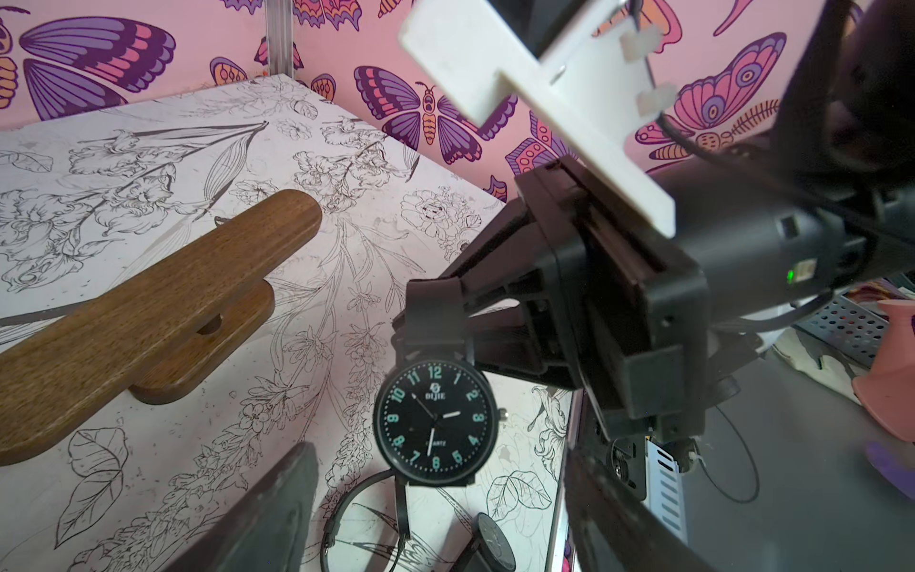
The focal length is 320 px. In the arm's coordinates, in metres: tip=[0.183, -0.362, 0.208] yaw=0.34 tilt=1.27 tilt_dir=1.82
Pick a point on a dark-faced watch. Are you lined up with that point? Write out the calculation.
Dark-faced watch: at (487, 555)
Where the gripper would land, going straight down: (431, 475)
Offset right in the picture ≈ 0.084 m
Offset up in the picture ≈ 0.001 m
Picture right, in the arm's axes = (cos(yaw), sin(yaw)) = (cos(0.34), sin(0.34)) = (0.943, 0.333)
Picture up, in the arm's axes = (-sin(yaw), cos(yaw)) = (-0.333, 0.943)
Move = offset right × picture right + offset up × picture up = 0.084 × (0.943, 0.333) + 0.001 × (-0.333, 0.943) = (0.079, 0.029) m
Goal = tip + move = (0.183, -0.362) + (0.079, 0.029) = (0.262, -0.333) m
Length of the move = √(0.079² + 0.029²) = 0.084 m
Lined up (within 0.02 m)? 0.084 ≥ 0.02, so no
